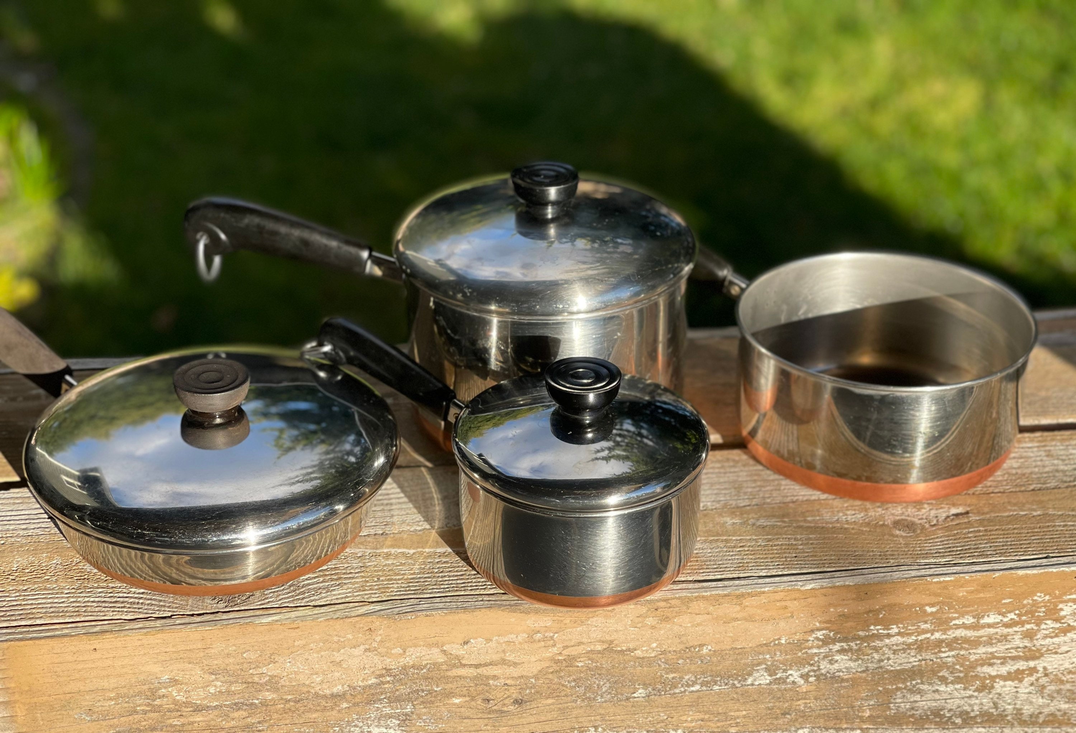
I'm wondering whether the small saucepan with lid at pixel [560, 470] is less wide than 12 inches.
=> Yes
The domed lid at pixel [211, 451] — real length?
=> About 8.4 inches
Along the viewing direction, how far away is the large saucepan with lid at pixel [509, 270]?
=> About 37.8 inches
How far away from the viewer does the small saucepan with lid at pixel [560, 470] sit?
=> About 34.4 inches
